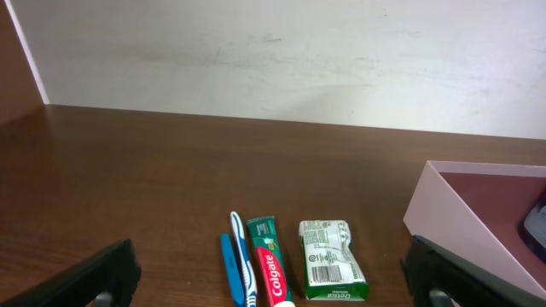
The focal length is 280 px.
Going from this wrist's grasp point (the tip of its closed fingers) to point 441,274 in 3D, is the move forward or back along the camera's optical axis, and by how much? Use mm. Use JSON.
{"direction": "back", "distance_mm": 20}

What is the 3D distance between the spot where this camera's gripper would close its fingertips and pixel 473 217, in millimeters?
224

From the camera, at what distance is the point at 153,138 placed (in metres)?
0.529

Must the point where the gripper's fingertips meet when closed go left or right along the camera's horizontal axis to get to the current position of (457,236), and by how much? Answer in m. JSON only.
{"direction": "right", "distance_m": 0.170}

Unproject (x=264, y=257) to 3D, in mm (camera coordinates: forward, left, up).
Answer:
(281, 10, -104)

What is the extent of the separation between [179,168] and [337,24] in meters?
0.395

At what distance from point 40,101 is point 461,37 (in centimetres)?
92.0

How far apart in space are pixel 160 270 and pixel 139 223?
0.081 m

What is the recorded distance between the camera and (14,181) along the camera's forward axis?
39.3 centimetres

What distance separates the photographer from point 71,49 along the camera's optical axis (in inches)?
23.19

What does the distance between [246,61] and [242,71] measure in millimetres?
21

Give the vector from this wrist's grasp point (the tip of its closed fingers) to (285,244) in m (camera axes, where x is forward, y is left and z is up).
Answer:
(0.224, -0.014, -0.070)

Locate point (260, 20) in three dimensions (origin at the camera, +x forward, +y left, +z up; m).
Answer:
(0.536, 0.027, 0.260)

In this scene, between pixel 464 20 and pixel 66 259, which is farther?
pixel 464 20

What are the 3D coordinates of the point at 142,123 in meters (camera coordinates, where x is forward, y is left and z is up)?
(0.585, 0.280, 0.066)

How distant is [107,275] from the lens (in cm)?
7.8

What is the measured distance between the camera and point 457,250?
0.250m

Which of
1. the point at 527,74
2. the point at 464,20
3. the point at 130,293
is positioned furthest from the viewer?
the point at 527,74

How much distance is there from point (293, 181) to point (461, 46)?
431 mm

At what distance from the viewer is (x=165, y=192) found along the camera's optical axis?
0.389 m

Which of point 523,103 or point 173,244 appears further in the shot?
point 523,103

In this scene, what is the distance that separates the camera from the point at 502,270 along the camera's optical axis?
201 mm

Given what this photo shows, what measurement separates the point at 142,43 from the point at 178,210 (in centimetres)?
40.0

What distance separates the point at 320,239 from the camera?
0.948 feet

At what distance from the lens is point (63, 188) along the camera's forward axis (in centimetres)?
38.6

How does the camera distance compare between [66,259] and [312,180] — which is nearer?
[66,259]

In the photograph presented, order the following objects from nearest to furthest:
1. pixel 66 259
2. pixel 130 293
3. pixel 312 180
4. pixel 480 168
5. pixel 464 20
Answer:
pixel 130 293 < pixel 66 259 < pixel 480 168 < pixel 312 180 < pixel 464 20
